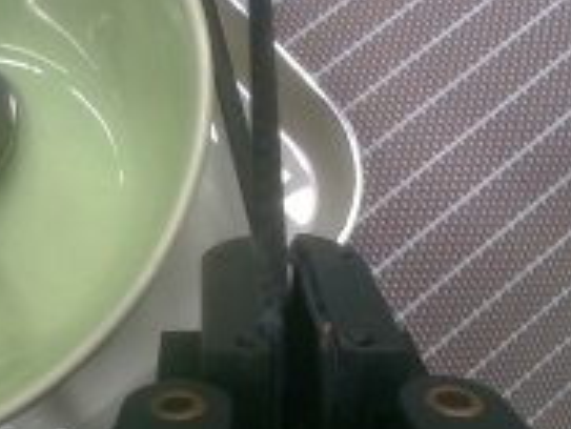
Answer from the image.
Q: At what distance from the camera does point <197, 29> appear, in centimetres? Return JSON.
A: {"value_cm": 12}
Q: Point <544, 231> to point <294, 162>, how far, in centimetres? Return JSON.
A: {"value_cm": 7}
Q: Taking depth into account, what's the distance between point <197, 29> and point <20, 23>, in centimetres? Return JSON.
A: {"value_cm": 8}
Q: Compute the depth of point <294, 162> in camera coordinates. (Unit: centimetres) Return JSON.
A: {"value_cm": 18}
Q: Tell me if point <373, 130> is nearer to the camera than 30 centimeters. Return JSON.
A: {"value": true}
